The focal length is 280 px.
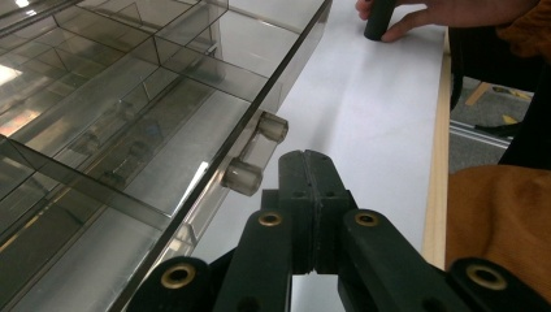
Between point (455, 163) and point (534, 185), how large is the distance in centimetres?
93.0

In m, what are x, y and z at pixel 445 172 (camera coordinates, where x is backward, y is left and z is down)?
(-0.215, -0.130, 0.012)

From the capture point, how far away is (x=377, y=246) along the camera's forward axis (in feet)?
0.20

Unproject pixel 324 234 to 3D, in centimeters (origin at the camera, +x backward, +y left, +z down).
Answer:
(-7.9, -1.4, 2.2)

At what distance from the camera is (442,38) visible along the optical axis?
0.33m

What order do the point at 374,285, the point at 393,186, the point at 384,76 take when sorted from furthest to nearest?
1. the point at 384,76
2. the point at 393,186
3. the point at 374,285

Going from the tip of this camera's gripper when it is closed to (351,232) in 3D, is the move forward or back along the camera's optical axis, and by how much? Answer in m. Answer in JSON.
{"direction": "back", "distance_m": 0.047}

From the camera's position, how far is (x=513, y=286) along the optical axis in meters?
0.05

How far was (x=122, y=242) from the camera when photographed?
156mm

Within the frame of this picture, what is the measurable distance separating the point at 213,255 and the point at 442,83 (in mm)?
266

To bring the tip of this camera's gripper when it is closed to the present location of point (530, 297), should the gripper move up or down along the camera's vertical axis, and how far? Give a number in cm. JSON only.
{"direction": "down", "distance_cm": 1.8}

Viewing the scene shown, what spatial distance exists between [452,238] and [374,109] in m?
0.15

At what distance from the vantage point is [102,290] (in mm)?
141

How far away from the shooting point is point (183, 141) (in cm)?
20.4

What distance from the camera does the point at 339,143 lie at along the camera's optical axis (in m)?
0.22

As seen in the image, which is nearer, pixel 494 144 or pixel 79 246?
pixel 79 246

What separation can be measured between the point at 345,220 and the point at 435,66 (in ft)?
0.95

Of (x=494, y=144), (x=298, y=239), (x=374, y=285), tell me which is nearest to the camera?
(x=374, y=285)

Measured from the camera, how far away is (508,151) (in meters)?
0.39

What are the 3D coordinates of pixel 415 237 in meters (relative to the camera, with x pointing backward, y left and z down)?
(-0.174, -0.086, 0.050)

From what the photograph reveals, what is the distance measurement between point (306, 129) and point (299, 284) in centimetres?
11.5

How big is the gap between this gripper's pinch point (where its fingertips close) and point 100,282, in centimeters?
11.8

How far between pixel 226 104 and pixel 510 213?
27.5cm

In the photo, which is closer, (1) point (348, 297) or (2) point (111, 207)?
(1) point (348, 297)

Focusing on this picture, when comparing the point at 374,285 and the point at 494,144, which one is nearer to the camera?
the point at 374,285

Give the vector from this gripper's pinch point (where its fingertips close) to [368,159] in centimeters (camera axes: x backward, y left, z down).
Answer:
(-9.5, -5.9, -0.5)

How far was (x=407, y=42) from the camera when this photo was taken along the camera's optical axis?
0.32 m
